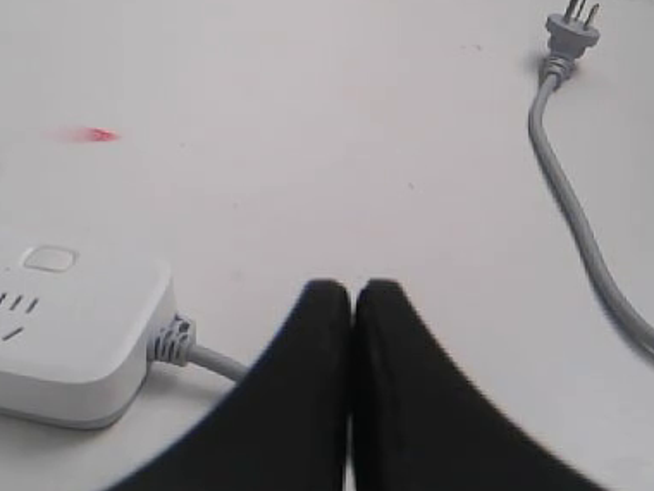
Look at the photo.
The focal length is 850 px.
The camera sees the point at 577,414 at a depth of 33.8cm.
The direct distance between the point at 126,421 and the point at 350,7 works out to 37.6cm.
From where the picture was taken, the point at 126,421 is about 32.5cm away.
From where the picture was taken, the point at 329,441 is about 7.9cm away.
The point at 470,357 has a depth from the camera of 35.6cm.
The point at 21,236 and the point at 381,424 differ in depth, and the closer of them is the point at 381,424.
